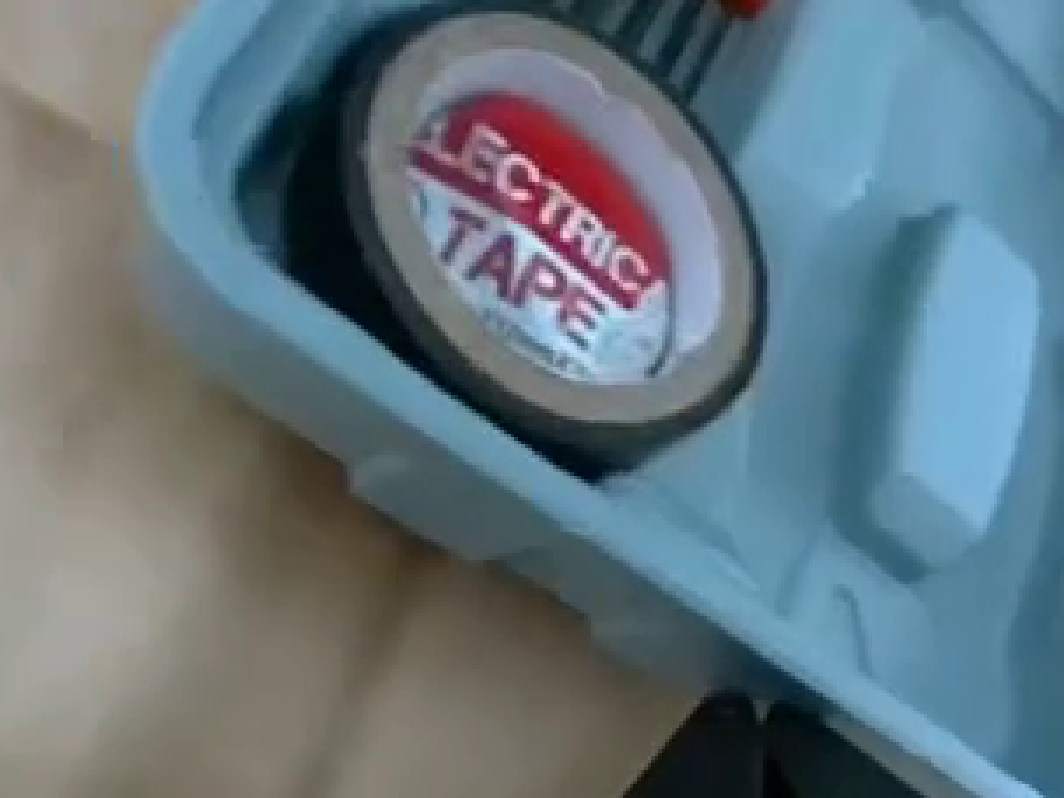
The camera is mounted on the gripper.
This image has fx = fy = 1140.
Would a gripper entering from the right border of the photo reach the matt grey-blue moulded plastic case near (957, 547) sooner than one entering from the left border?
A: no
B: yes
B

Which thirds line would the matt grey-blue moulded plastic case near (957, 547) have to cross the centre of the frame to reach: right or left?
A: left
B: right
A

